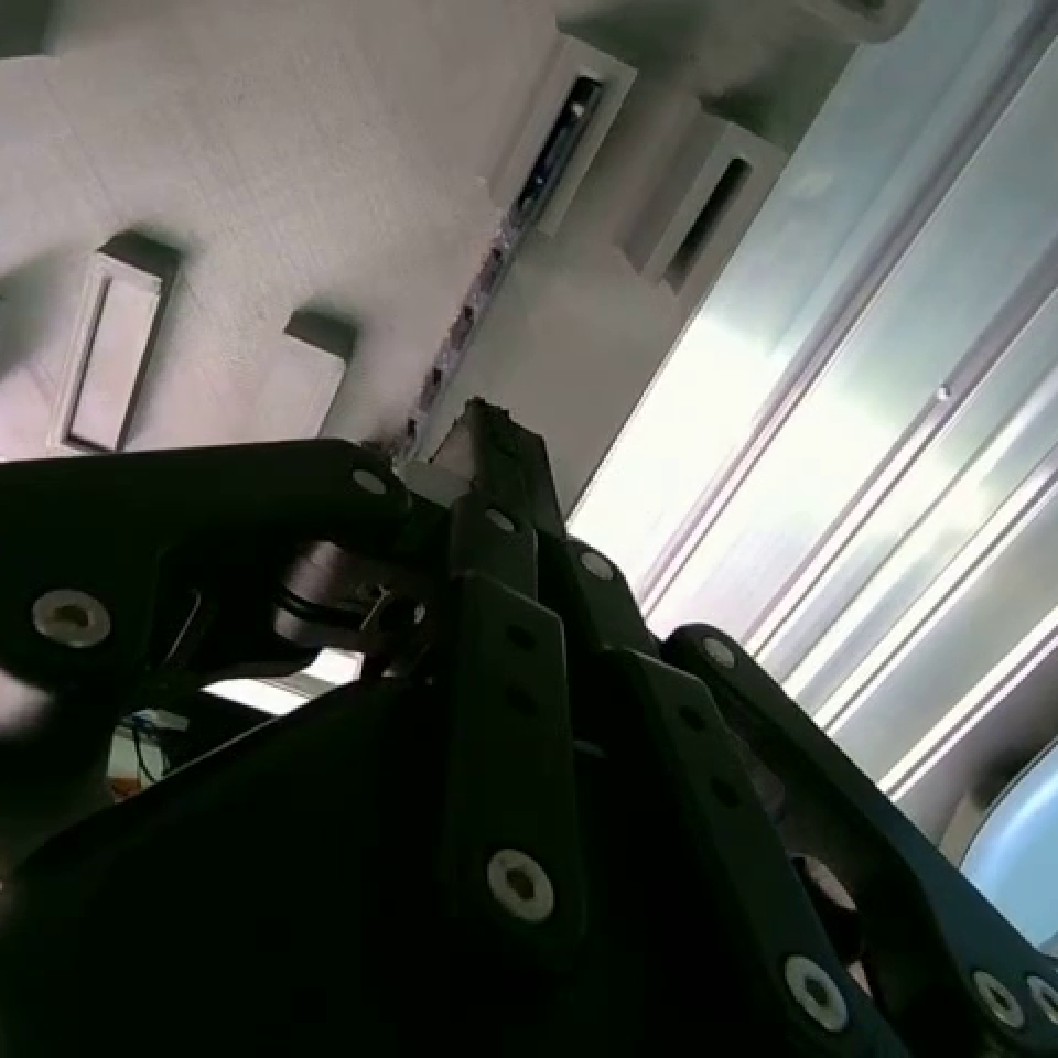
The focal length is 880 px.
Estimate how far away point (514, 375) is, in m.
0.227
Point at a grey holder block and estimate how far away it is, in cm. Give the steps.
Pixel: (131, 281)
Opposite edges: (77, 336), (148, 357)
Size in pixels = √((148 − 77)² + (357 − 336)²) = 74 px
True size ≈ 1.7 cm
Depth = focal length × true size / size in pixels = 880 × 1.7 / 74 = 20.2 cm
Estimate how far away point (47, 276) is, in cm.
21.7
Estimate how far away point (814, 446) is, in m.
0.240
